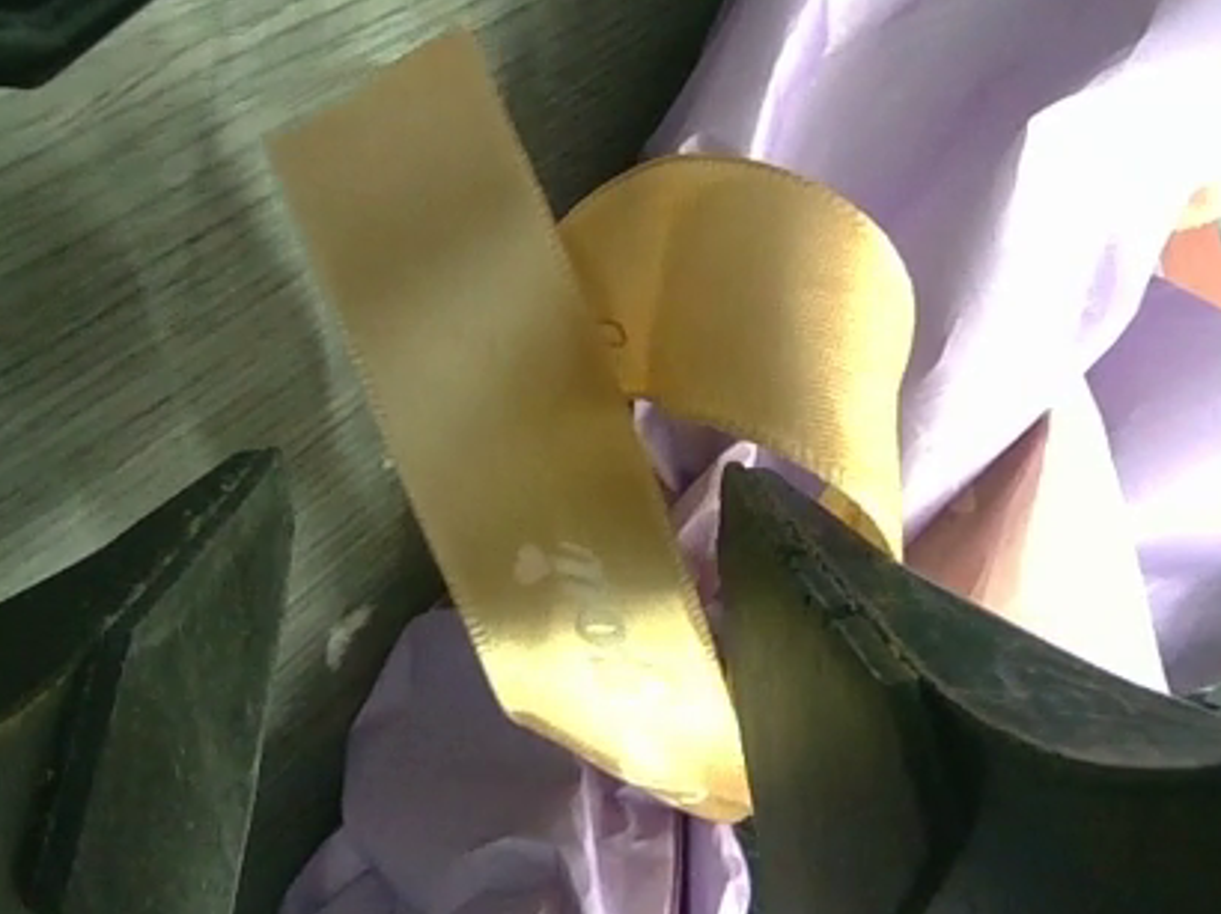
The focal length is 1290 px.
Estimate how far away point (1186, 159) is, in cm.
16.5
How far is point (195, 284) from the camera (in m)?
0.157
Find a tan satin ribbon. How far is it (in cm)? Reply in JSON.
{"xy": [710, 296], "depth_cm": 13.3}
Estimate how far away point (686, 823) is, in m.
0.173
